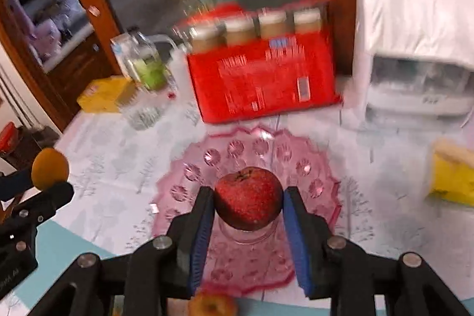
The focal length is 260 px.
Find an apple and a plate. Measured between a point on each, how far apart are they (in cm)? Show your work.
Apple: at (248, 196), depth ~ 11.2 cm
Plate: at (239, 268), depth ~ 31.3 cm
Difference across the image ~ 16.3 cm
Depth difference = 31.3 - 11.2 = 20.1 cm
Total distance = sqrt(difference across the image**2 + depth difference**2) = sqrt(16.3**2 + 20.1**2) = 25.9 cm
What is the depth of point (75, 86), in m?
1.35
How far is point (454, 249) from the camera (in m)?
0.27
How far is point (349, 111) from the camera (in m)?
0.51
